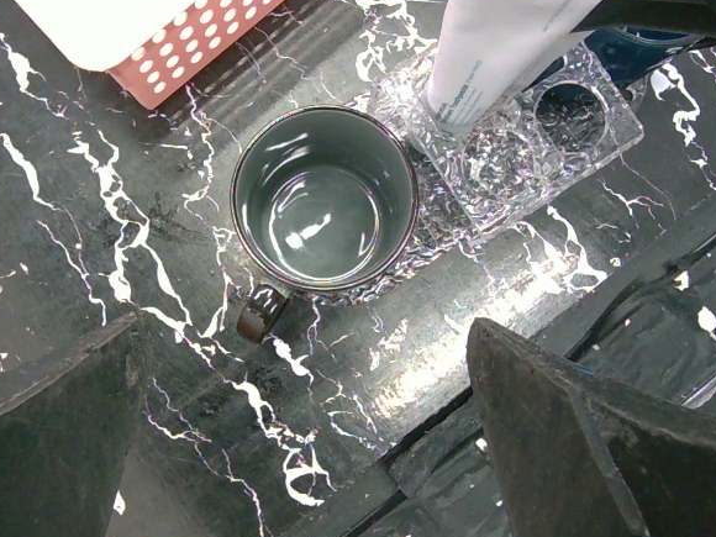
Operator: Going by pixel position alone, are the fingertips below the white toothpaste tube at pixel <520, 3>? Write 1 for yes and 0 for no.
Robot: 1
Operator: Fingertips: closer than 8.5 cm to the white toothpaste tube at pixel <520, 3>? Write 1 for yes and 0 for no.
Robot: 0
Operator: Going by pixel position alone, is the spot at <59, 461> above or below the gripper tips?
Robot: below
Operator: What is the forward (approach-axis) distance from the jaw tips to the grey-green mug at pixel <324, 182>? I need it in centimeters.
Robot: 17.1
